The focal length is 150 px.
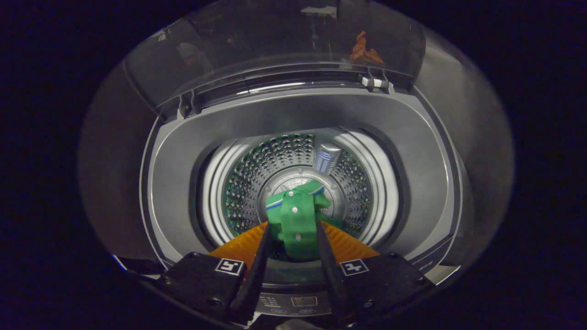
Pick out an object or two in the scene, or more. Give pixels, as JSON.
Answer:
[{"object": "perforated stainless-steel drum", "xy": [247, 183]}, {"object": "blue-and-white striped collar", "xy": [276, 202]}, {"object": "drum floor", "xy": [284, 183]}, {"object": "transparent smoked hinged lid", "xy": [274, 50]}, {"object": "grey plastic deck", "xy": [294, 118]}]

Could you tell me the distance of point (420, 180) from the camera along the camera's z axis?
0.364ft

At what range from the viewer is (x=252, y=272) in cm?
6.0

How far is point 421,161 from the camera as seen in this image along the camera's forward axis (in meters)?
0.110

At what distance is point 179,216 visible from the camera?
121 mm

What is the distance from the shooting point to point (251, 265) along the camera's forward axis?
0.226 ft

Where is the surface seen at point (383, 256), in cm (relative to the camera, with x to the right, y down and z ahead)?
(5.4, 6.5, 6.3)

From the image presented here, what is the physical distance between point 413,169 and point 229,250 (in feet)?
0.632

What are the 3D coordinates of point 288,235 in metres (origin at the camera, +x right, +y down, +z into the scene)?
(-0.009, 0.082, 0.136)

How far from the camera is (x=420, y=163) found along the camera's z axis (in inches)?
4.43

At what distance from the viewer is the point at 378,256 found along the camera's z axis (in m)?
0.064

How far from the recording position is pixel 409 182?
12.7 centimetres
